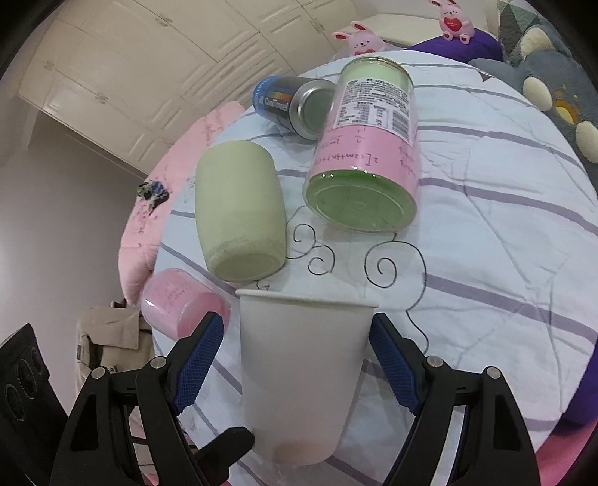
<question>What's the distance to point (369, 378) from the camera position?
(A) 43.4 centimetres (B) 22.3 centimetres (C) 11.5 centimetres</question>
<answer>C</answer>
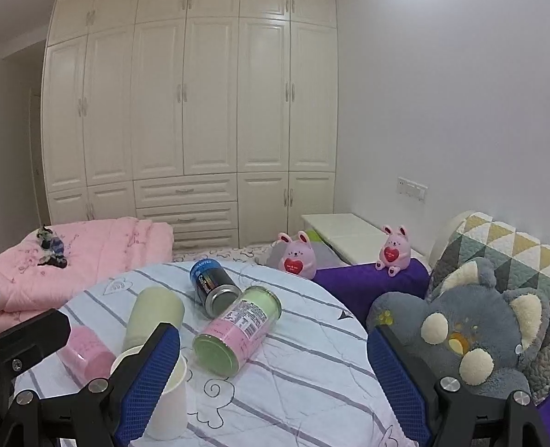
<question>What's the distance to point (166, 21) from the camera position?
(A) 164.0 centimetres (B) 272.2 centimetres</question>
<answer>A</answer>
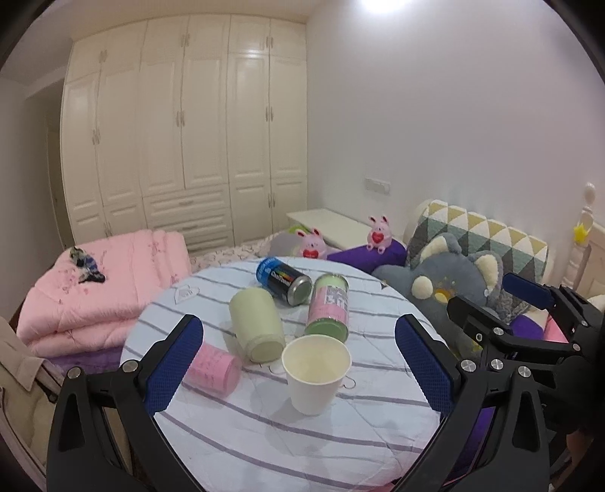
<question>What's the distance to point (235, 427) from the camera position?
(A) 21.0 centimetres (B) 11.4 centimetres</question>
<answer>A</answer>
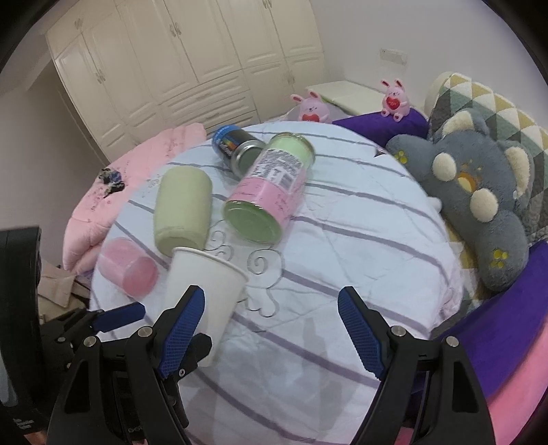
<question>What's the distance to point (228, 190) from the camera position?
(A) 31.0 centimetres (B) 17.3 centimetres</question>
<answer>A</answer>
